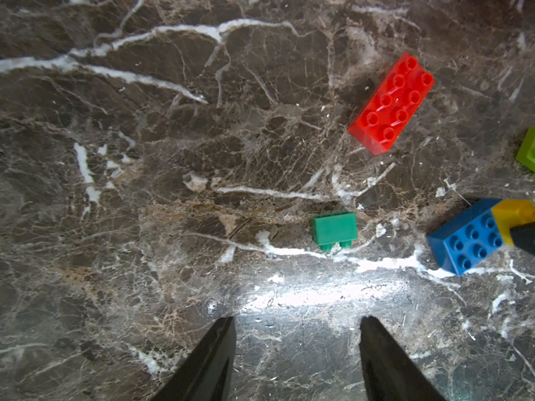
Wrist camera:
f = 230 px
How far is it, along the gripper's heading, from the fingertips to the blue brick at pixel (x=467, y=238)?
That'd be 8.4 centimeters.
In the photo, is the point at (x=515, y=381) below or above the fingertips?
The point at (x=515, y=381) appears below the fingertips in the photo.
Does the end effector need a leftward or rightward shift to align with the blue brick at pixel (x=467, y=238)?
My answer: right.
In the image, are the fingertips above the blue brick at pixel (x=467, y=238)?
No.
